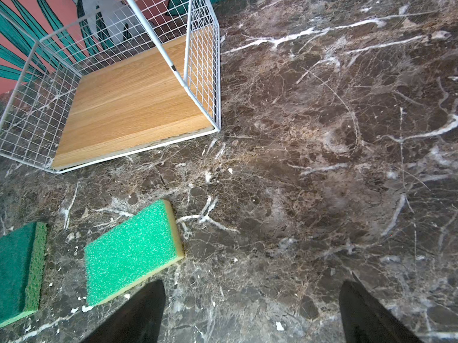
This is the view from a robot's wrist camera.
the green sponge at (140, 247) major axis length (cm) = 12.0
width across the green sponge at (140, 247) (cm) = 7.3
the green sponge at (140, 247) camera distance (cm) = 22.5
